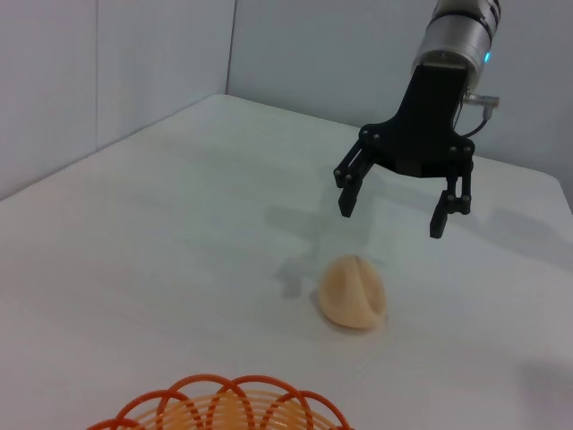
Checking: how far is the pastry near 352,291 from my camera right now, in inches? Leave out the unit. 17.2
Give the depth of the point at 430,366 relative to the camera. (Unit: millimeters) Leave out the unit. 424
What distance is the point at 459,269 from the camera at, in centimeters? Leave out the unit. 56.5
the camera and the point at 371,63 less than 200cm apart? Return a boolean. true
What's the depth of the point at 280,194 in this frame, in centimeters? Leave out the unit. 65.0
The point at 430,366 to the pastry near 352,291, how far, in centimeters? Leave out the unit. 8.2
